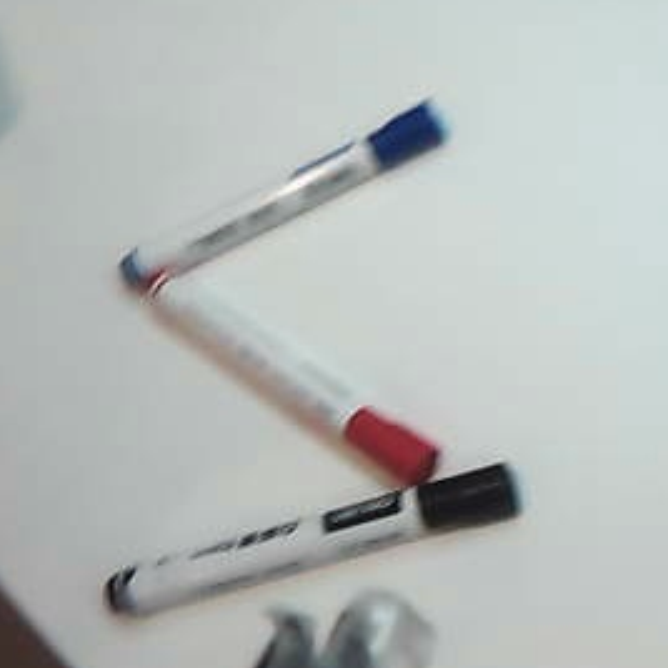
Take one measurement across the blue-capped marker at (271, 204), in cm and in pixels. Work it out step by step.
True size ~ 14.4 cm
Edges: (125, 280), (439, 119)
Size in pixels = sqrt((439 - 125)**2 + (280 - 119)**2) = 353 px
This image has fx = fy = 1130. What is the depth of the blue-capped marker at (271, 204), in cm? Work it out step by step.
Depth = focal length * true size / size in pixels = 1130 * 14.4 / 353 = 46.1 cm
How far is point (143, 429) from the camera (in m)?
0.432
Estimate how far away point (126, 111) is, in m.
0.532
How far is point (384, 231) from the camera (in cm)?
45.1
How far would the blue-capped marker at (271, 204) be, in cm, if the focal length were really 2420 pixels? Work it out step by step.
Depth = focal length * true size / size in pixels = 2420 * 14.4 / 353 = 98.7 cm
